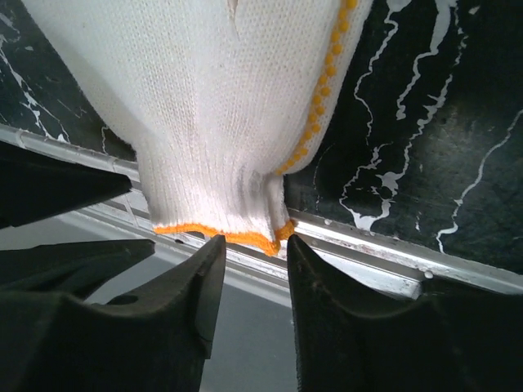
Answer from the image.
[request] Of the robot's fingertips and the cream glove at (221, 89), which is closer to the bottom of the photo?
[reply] The robot's fingertips.
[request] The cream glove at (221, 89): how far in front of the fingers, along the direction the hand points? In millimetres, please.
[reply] 27mm.
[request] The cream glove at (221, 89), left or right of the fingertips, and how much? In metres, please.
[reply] Left: 0.013m.
